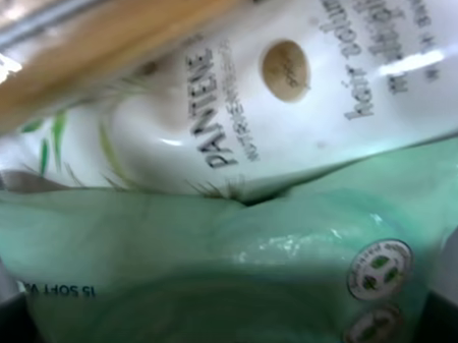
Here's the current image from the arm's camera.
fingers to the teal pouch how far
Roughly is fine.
3 centimetres
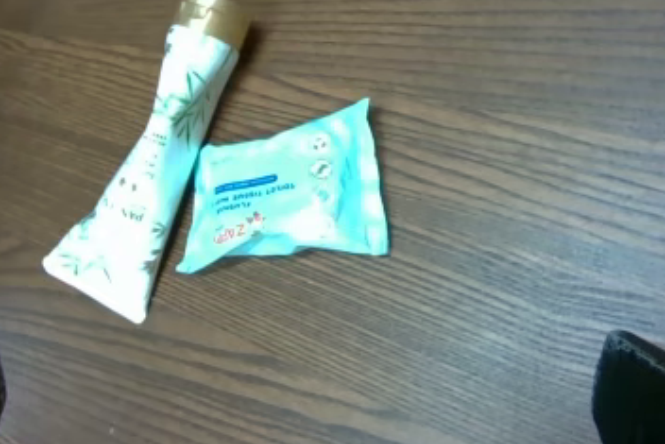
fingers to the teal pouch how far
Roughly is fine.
25 centimetres
